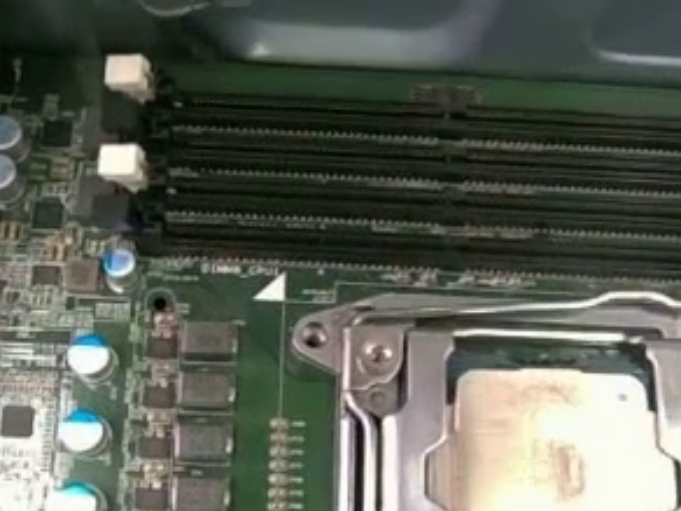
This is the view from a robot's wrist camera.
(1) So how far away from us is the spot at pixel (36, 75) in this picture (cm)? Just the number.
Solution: 20.4
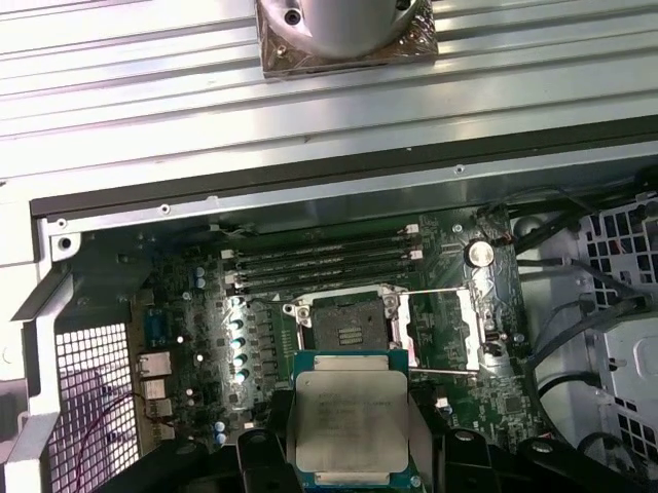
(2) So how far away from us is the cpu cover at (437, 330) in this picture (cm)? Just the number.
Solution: 32.9
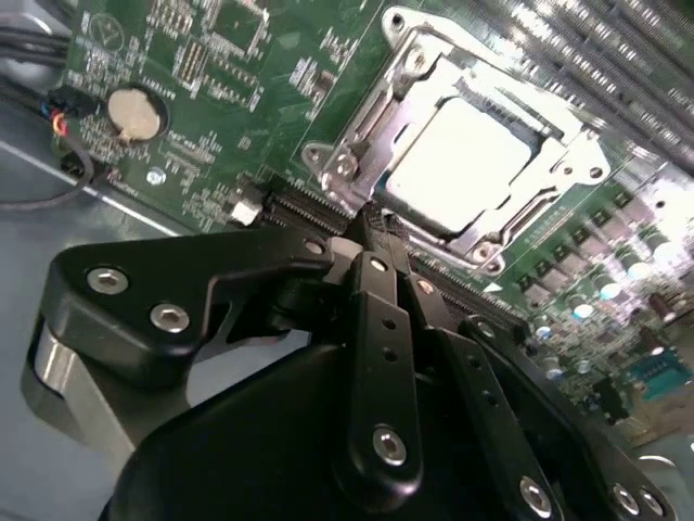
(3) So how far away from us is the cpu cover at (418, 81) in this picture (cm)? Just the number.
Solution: 14.5
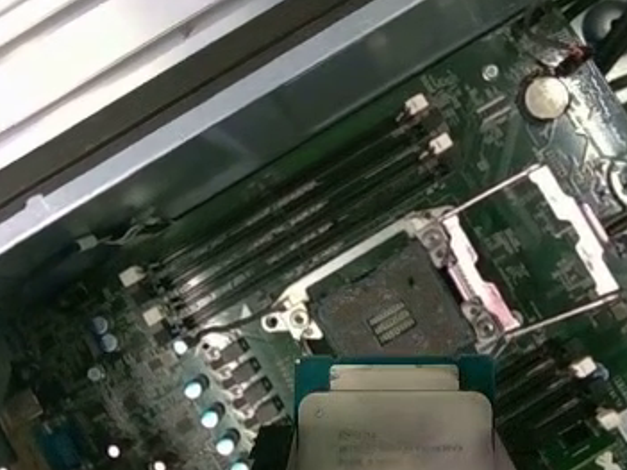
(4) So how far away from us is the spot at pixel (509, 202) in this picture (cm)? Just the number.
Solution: 32.1
